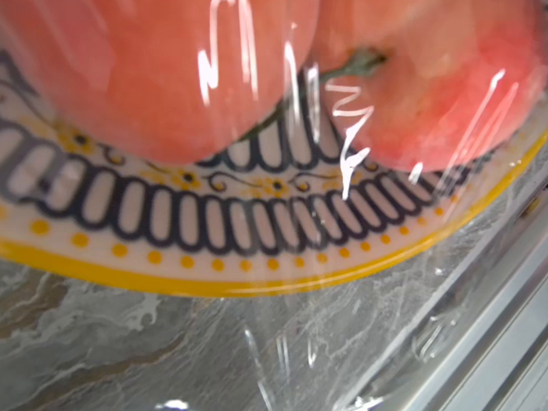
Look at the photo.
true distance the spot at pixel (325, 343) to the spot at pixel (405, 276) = 37 millimeters
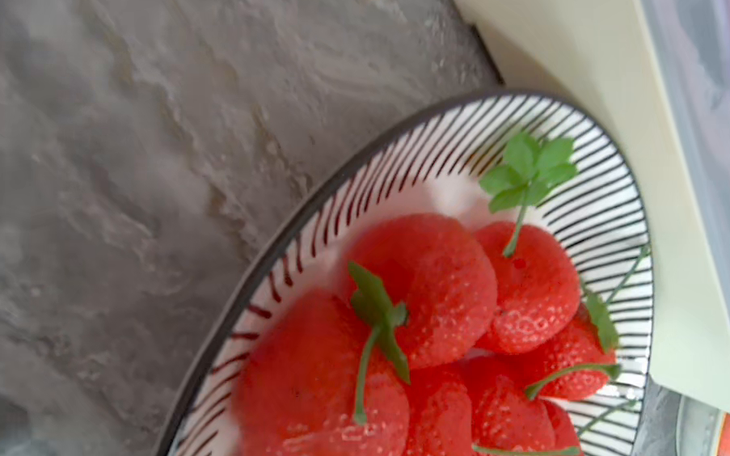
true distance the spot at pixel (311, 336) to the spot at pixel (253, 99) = 57 millimeters
